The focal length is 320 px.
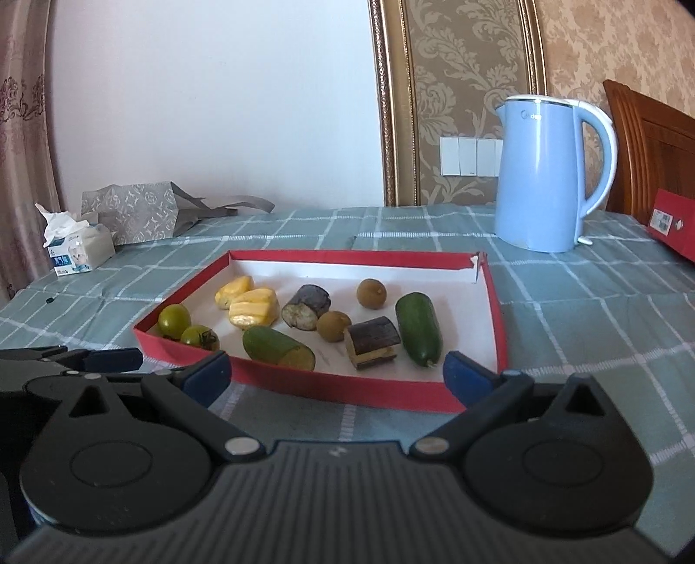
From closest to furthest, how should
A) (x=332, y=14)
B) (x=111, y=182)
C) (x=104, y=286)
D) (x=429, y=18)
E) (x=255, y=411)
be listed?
(x=255, y=411) → (x=104, y=286) → (x=429, y=18) → (x=332, y=14) → (x=111, y=182)

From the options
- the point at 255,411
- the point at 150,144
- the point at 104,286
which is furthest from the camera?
the point at 150,144

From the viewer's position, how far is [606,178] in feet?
1.071

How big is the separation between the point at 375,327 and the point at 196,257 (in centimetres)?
37.6

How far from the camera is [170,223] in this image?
1.913 feet

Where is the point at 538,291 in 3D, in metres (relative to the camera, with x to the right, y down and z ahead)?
(0.228, 0.019, 0.316)

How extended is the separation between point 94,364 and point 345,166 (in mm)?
730

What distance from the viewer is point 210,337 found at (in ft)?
0.828

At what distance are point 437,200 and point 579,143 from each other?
39.1cm

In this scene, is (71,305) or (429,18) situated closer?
(71,305)

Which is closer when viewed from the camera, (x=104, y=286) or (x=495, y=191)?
(x=104, y=286)

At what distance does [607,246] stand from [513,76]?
0.439 meters

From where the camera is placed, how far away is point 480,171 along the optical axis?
667mm

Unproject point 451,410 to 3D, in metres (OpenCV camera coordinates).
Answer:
(0.075, 0.089, 0.191)

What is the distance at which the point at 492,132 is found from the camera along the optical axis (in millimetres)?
625

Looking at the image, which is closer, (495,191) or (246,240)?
(246,240)

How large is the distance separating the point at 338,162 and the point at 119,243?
22.09 inches

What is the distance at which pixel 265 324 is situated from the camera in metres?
0.296

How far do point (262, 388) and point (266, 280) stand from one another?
7.10 inches

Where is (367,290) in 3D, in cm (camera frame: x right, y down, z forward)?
(2.9, 1.5, 31.0)

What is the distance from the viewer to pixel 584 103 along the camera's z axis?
0.308m

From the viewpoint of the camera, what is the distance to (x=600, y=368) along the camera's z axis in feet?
0.651

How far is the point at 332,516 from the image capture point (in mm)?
39
